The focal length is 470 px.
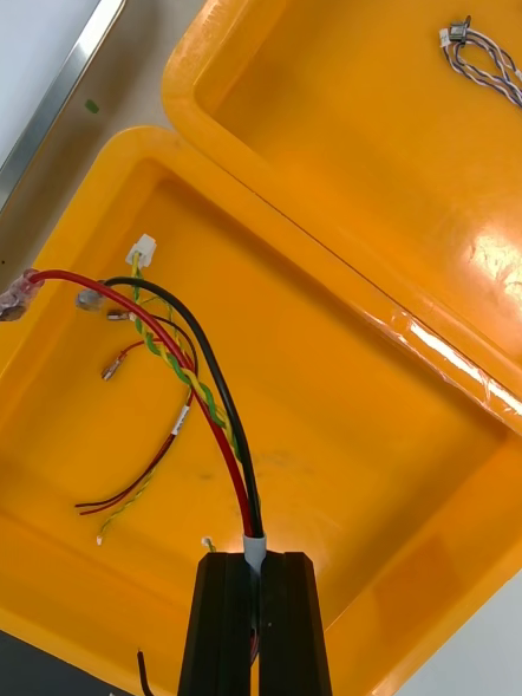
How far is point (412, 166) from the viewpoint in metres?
0.285

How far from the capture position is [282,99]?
27.2 cm

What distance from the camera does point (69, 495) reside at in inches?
13.32

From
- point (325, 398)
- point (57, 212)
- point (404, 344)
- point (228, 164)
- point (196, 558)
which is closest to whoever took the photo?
point (228, 164)

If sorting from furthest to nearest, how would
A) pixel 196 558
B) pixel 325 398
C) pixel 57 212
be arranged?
pixel 196 558 → pixel 325 398 → pixel 57 212

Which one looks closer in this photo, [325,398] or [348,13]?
[348,13]

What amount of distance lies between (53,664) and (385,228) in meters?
0.424

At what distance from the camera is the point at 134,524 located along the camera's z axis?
13.70 inches

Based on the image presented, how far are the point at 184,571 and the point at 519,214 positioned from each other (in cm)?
34.9

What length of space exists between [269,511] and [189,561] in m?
0.076

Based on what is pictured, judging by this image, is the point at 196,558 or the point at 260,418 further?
the point at 196,558

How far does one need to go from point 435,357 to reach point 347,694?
0.255m

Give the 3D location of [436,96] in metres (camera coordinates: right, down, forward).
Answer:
(0.105, -0.150, 0.274)

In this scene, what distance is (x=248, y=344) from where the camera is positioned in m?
0.313

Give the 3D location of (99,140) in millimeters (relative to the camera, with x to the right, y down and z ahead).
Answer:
(-96, -124, 274)

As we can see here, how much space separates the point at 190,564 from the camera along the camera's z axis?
0.361 meters

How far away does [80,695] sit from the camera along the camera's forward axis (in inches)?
15.28

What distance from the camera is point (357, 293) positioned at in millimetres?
241

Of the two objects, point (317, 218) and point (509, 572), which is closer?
point (317, 218)

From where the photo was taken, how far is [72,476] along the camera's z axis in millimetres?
334

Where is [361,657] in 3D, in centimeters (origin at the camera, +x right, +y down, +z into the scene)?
(7.4, 22.6, 34.1)

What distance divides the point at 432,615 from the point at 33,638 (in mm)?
260

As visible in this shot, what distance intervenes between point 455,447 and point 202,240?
234mm
